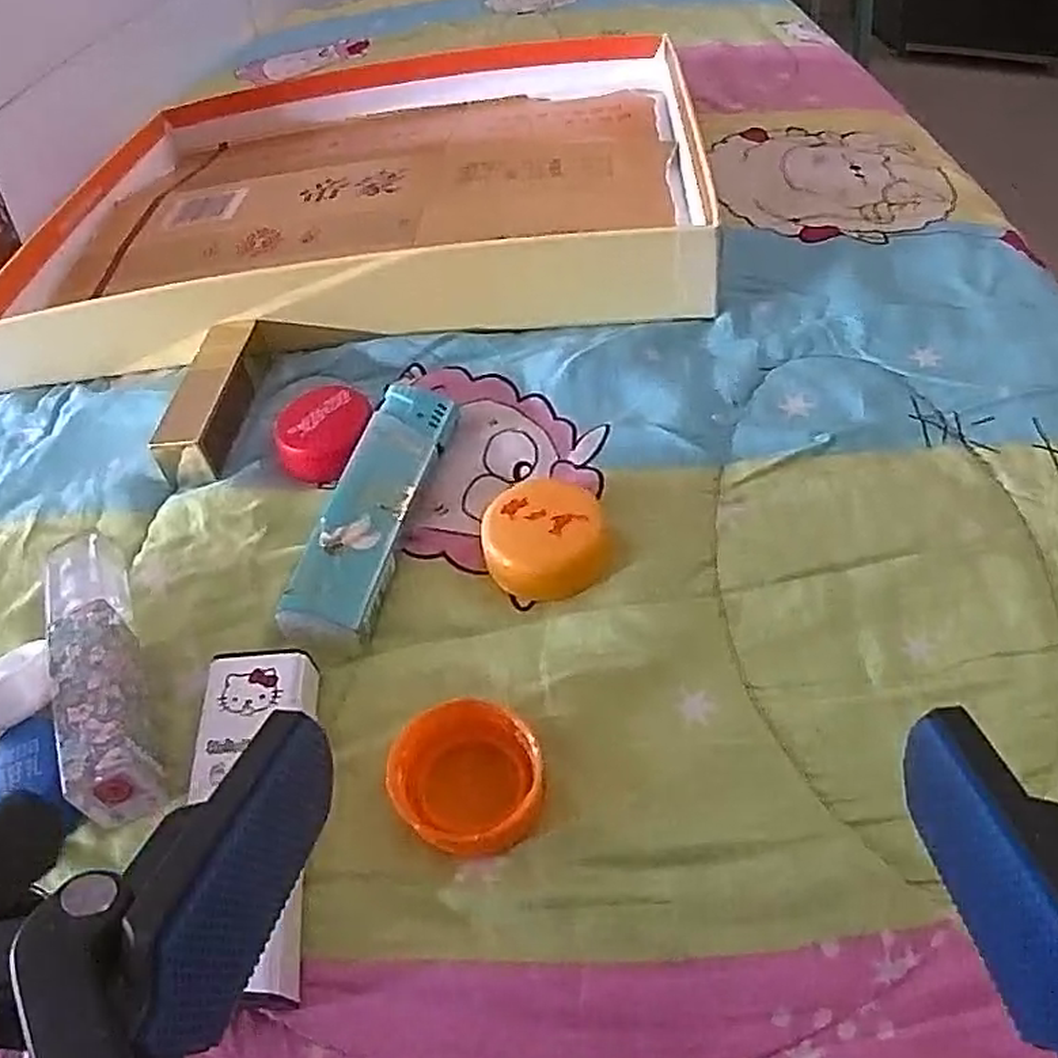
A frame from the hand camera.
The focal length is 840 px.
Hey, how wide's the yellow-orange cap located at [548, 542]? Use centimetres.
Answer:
Approximately 3.0 centimetres.
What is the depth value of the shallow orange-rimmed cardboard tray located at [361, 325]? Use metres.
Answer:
0.262 metres, roughly.
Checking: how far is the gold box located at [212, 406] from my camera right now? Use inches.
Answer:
The depth is 8.9 inches.
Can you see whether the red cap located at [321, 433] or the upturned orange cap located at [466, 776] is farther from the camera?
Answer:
the red cap
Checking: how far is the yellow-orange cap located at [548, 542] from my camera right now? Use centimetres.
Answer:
I'd say 19.1 centimetres.
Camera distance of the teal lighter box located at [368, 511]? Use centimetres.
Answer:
Its depth is about 20.1 centimetres.
